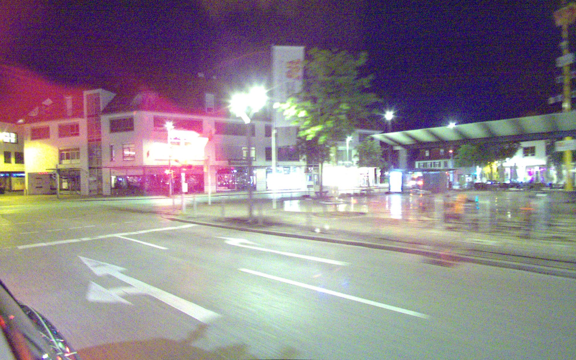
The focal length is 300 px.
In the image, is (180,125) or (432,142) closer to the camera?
(432,142)

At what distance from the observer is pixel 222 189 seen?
1751 inches

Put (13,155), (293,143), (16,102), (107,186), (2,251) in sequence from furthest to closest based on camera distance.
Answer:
(16,102), (13,155), (107,186), (293,143), (2,251)

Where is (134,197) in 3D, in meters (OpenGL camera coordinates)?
(-18.25, -2.17, -36.62)

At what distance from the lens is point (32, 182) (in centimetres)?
4392

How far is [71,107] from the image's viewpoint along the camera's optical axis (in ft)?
134

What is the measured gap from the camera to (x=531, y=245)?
603 centimetres

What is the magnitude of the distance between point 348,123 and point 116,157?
3438 cm

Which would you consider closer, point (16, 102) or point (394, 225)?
point (394, 225)

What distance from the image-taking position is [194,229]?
10442mm

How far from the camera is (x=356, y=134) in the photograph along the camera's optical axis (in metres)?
12.2

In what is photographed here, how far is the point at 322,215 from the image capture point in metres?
11.6

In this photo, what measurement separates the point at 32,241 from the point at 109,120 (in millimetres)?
34407

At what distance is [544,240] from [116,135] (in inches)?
1643

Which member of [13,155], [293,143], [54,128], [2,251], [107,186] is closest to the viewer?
[2,251]

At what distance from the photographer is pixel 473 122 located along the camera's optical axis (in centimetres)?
683

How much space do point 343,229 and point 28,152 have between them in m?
52.1

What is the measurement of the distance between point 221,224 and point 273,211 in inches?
148

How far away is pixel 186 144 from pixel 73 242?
31985 millimetres

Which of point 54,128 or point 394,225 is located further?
point 54,128

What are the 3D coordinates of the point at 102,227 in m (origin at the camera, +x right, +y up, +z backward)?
(-7.05, -1.82, -11.62)

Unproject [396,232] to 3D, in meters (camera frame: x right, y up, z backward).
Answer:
(2.98, -1.36, -7.88)

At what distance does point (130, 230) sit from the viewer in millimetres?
10561
